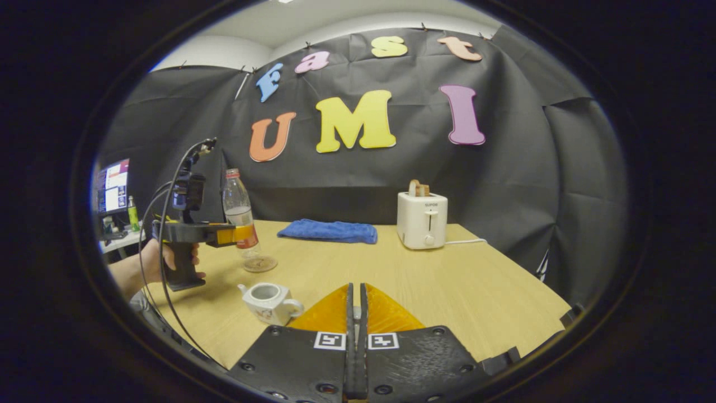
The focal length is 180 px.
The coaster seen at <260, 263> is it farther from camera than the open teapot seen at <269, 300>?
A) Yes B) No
A)
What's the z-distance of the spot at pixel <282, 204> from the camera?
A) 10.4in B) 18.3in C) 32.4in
C)
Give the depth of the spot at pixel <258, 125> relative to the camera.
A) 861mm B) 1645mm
A)
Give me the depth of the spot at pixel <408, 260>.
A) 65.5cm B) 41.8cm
B)
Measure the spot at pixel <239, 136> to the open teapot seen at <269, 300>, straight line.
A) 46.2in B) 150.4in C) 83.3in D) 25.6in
A)
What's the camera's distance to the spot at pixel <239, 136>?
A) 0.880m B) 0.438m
A)
